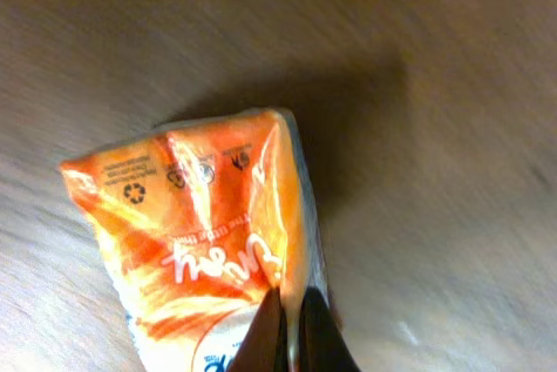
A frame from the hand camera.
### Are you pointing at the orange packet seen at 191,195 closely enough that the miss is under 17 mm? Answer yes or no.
no

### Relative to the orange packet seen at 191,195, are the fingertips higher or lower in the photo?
lower

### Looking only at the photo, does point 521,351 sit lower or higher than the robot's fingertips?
lower

